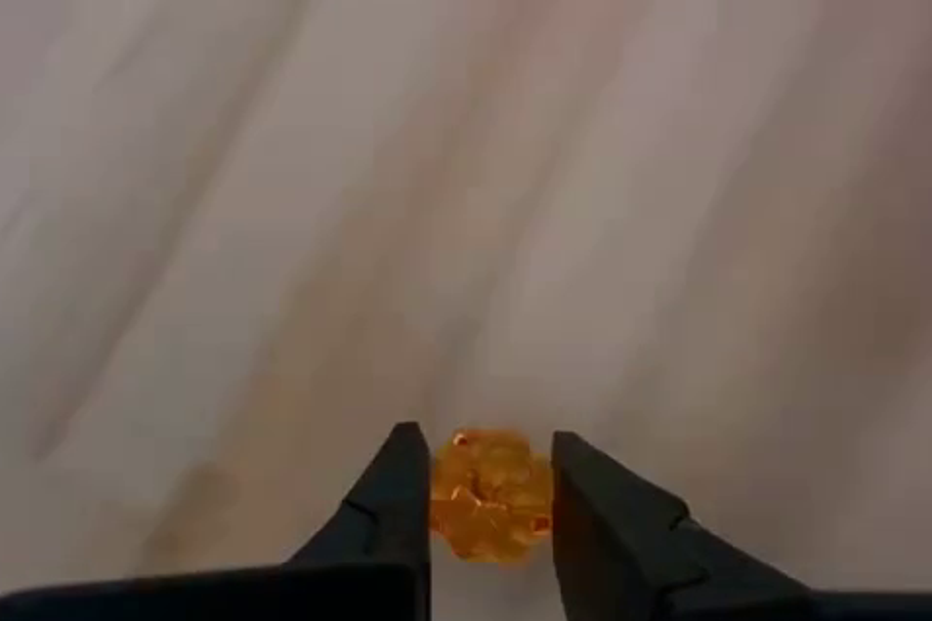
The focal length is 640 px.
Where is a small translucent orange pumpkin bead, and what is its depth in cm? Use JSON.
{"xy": [491, 496], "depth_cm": 10.2}
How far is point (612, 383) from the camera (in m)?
0.121
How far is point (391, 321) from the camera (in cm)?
11.7
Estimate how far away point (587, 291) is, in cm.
12.1
